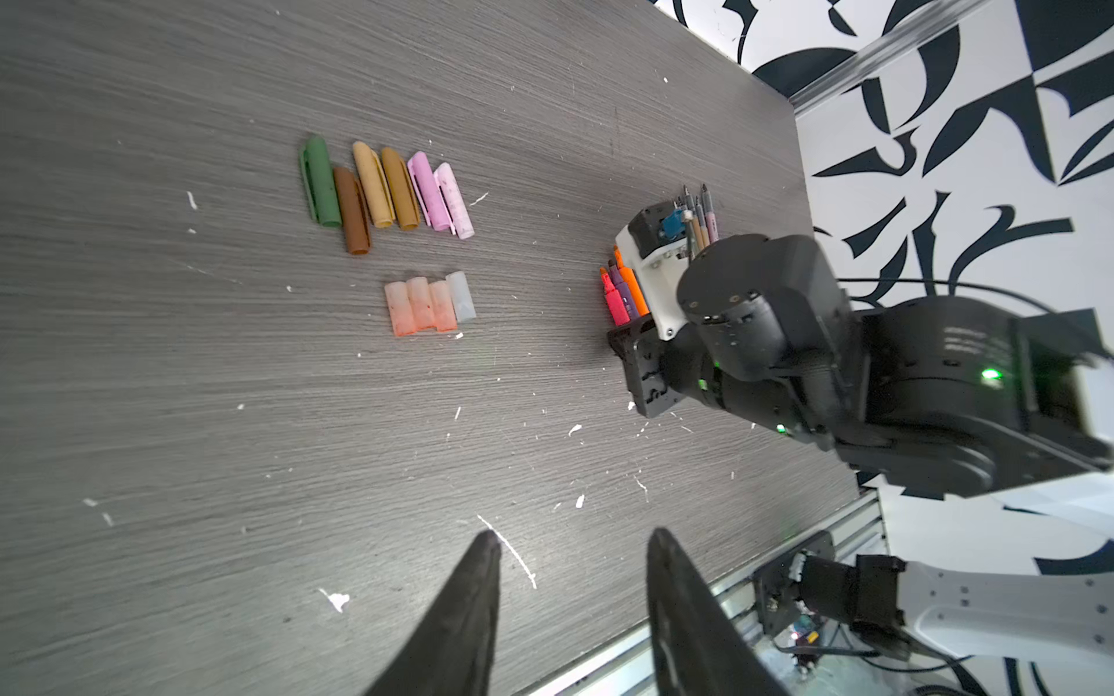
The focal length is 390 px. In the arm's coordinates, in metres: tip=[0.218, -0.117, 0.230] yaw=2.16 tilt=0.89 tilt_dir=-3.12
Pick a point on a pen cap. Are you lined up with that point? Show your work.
Pen cap: pixel (315, 153)
Going straight down, the gripper lands at: (390, 478)
Gap right in the image ≈ -0.072 m
Gap up in the image ≈ 0.205 m
Image right, in the arm's axes = (cos(yaw), sin(yaw)) = (cos(2.16), sin(2.16)) = (-0.556, 0.831)
Image up, in the arm's axes = (-sin(yaw), cos(yaw)) = (-0.831, -0.556)
Move = gap right × image right + gap up × image up = -0.072 × (-0.556, 0.831) + 0.205 × (-0.831, -0.556) = (-0.130, -0.174) m
Goal = tip + move = (0.218, -0.117) + (-0.130, -0.174) = (0.088, -0.291) m
Length of the move = √((-0.130)² + (-0.174)²) = 0.217 m
Lined up (within 0.02 m)? 0.217 ≥ 0.02, so no
